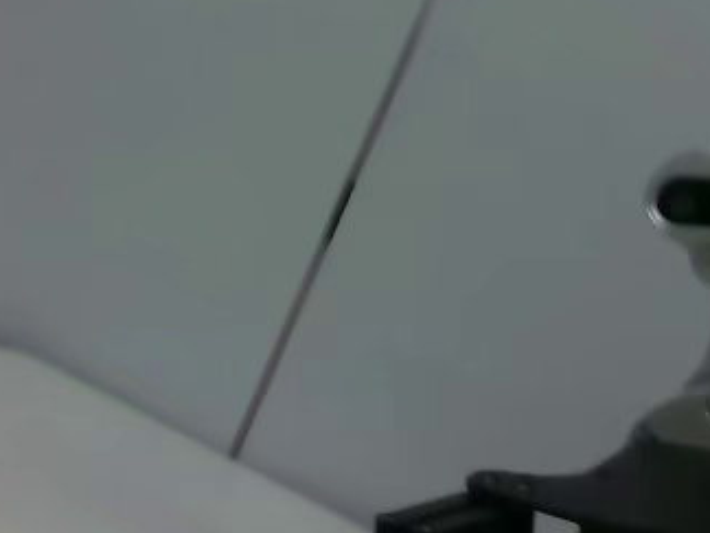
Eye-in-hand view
Depth reading at the point at (505, 23)? It's 83.8 centimetres away.
What depth would a depth sensor at the camera report for the point at (312, 444)? It's roughly 88.3 centimetres from the lens.
Is the point at (62, 84) less than 58 centimetres from the camera? No.
Find the distance between the point at (524, 33) and the camera. The point at (524, 33) sits about 83.7 centimetres away.
the point at (415, 450) further than 190 centimetres from cam No.
Let me know the depth of the point at (566, 20). Its depth is about 83.2 centimetres.
